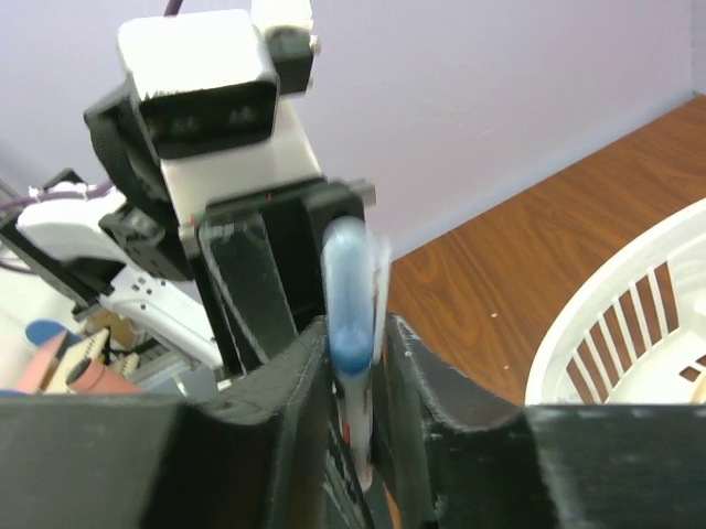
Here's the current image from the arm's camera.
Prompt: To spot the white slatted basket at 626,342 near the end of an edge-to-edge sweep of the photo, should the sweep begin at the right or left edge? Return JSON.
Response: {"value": "left"}

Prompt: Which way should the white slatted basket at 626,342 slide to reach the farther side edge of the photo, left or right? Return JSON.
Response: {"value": "left"}

